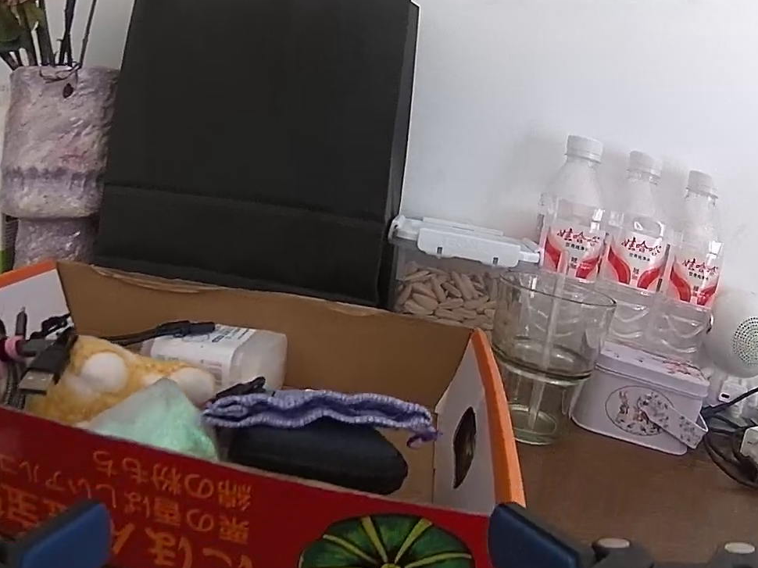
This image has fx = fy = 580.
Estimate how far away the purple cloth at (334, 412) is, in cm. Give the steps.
Physical size ≈ 8.9 cm
Edges: (207, 404), (433, 419)
Apparent size = √((433 - 207)² + (419 - 404)²) = 226 px
Depth = focal length · physical size / apparent size = 580 · 8.9 / 226 = 22.8 cm
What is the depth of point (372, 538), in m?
0.18
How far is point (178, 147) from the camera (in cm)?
45.3
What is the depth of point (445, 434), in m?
0.35
